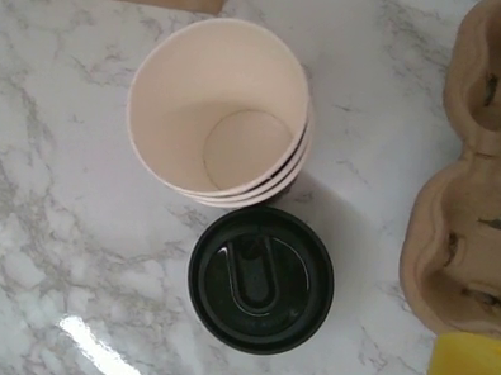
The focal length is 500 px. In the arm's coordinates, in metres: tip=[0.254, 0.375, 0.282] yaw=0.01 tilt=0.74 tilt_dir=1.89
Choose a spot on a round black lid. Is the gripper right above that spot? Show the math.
Round black lid: at (261, 273)
Going straight down, the gripper lands at: (281, 319)
Gap right in the picture ≈ -0.011 m
Gap up in the picture ≈ 0.026 m
Picture right, in the arm's axes = (cos(yaw), sin(yaw)) = (cos(0.01), sin(0.01)) = (1.000, 0.010)
Picture up, in the arm's axes = (-sin(yaw), cos(yaw)) = (-0.010, 1.000)
Move = gap right × picture right + gap up × picture up = -0.011 × (1.000, 0.010) + 0.026 × (-0.010, 1.000) = (-0.011, 0.026) m
Goal = tip + move = (0.254, 0.375) + (-0.011, 0.026) = (0.243, 0.401) m
Distance to move = √((-0.011)² + 0.026²) = 0.028 m
Lined up (within 0.02 m)? 0.028 ≥ 0.02, so no
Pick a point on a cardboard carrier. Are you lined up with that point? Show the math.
Cardboard carrier: at (495, 245)
Going straight down, the gripper lands at: (281, 319)
Gap right in the picture ≈ 0.127 m
Gap up in the picture ≈ 0.044 m
Picture right, in the arm's axes = (cos(yaw), sin(yaw)) = (cos(0.01), sin(0.01)) = (1.000, 0.010)
Picture up, in the arm's axes = (-sin(yaw), cos(yaw)) = (-0.010, 1.000)
Move = gap right × picture right + gap up × picture up = 0.127 × (1.000, 0.010) + 0.044 × (-0.010, 1.000) = (0.127, 0.045) m
Goal = tip + move = (0.254, 0.375) + (0.127, 0.045) = (0.381, 0.420) m
Distance to move = √(0.127² + 0.045²) = 0.135 m
Lined up (within 0.02 m)? 0.135 ≥ 0.02, so no
